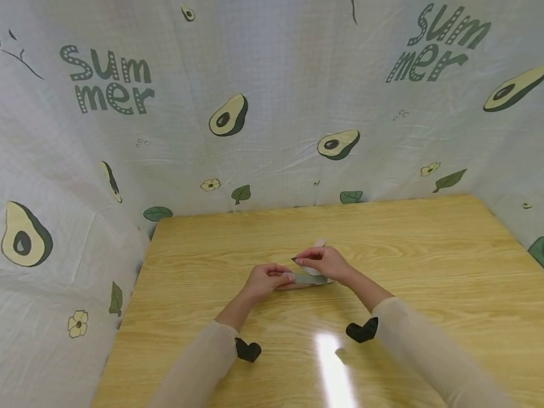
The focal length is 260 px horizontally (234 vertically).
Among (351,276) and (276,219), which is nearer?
(351,276)

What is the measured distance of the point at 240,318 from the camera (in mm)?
478

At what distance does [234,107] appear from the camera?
549 mm

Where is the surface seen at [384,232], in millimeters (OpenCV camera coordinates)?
(314, 88, 748)

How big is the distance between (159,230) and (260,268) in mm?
420

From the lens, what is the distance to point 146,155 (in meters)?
0.619

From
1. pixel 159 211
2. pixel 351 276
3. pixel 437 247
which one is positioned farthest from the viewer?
pixel 159 211

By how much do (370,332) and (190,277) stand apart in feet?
1.469

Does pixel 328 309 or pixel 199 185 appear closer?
pixel 328 309

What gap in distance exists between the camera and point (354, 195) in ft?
2.648

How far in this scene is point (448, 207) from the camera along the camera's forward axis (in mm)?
807

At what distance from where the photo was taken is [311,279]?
0.580 metres

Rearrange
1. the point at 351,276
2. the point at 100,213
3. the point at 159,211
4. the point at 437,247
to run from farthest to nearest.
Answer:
the point at 159,211, the point at 437,247, the point at 100,213, the point at 351,276

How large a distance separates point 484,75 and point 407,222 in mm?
421

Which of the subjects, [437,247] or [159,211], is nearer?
[437,247]

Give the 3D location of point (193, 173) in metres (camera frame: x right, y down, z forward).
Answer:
(-0.210, -0.090, 0.679)

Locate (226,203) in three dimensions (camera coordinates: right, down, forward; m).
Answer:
(-0.143, -0.003, 0.800)

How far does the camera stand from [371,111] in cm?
55.3

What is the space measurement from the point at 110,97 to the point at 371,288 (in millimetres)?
645

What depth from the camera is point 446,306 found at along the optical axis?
585mm

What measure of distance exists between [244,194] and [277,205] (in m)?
0.119

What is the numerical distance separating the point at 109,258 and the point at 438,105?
81.7cm

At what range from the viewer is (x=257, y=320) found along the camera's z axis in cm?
58.8
